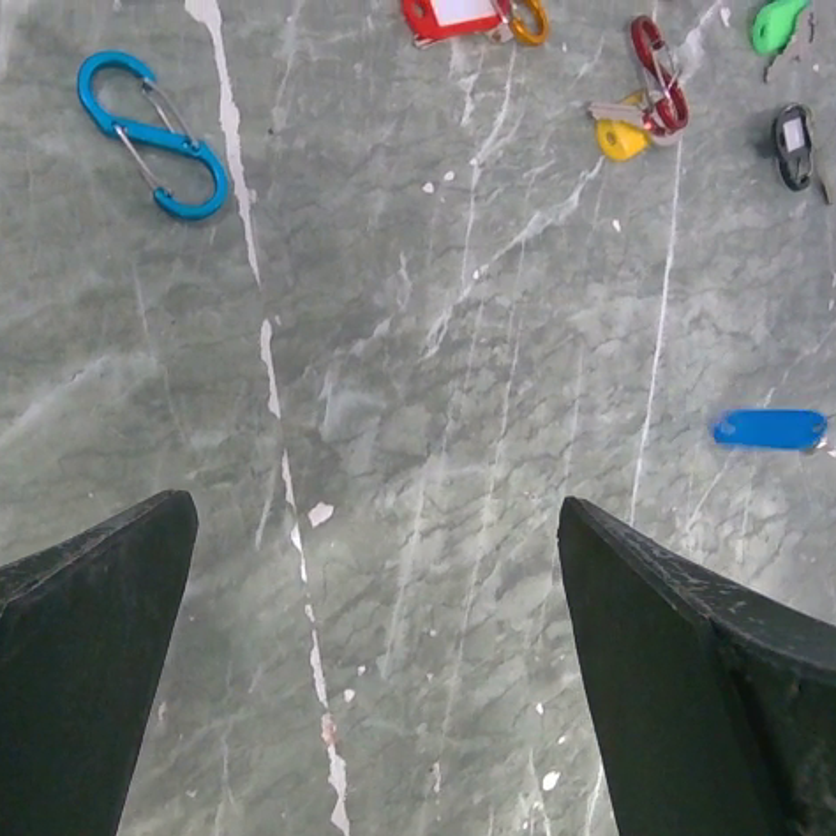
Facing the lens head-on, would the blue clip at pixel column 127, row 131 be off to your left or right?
Right
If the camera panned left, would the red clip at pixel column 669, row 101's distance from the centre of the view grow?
Yes
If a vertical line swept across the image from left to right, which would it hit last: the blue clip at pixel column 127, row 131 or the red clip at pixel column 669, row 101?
The red clip
